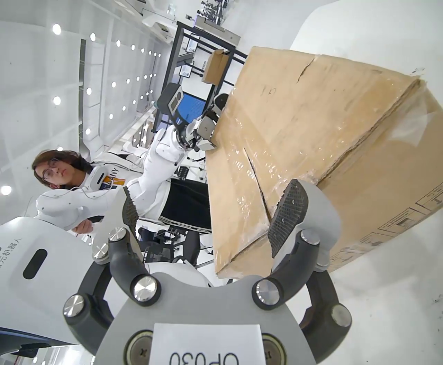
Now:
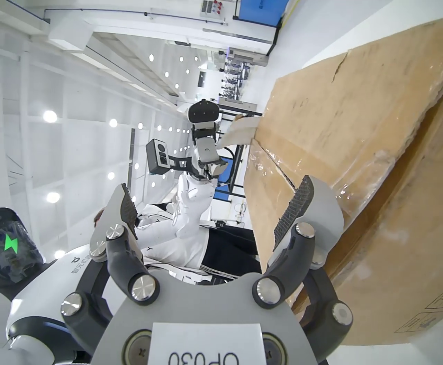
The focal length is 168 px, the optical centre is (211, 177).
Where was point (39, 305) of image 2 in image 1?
out of view
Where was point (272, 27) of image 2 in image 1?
out of view
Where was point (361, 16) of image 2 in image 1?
out of view
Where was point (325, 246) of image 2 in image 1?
on the gripper
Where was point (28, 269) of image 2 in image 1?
out of view
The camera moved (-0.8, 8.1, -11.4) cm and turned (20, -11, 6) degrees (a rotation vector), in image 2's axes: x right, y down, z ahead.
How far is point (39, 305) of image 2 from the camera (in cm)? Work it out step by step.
In image 1: out of view, so can't triangulate
Estimated depth: about 32.6 cm
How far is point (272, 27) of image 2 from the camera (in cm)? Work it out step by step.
In image 1: out of view, so can't triangulate
Estimated depth: about 351.7 cm
